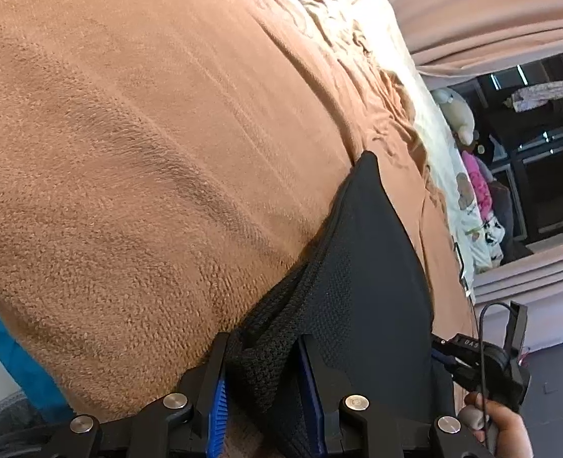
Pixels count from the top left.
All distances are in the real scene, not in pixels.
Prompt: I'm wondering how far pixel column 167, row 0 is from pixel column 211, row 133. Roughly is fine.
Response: 11 centimeters

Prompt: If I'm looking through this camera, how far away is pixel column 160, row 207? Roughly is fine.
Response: 11 centimeters

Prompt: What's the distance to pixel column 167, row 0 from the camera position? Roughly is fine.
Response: 15 centimeters

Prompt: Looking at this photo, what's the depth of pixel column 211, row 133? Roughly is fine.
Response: 14 centimeters

